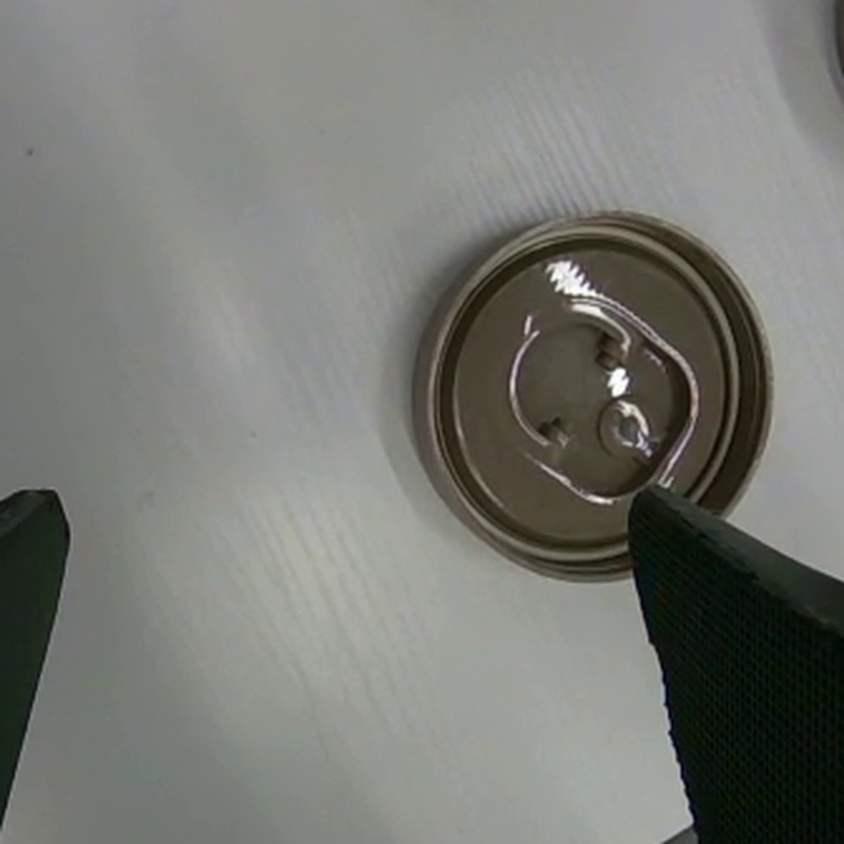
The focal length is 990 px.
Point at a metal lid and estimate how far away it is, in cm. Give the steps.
Position in the image: (596, 367)
Edges: (439, 488), (745, 295)
Span in pixels = sqrt((745 - 439)^2 + (488 - 295)^2) = 362 px
True span ≈ 11.6 cm
Depth = focal length * true span / span in pixels = 990 * 11.6 / 362 = 31.7 cm
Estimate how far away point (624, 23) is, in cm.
31.1
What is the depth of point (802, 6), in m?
0.322
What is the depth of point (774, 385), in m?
0.312
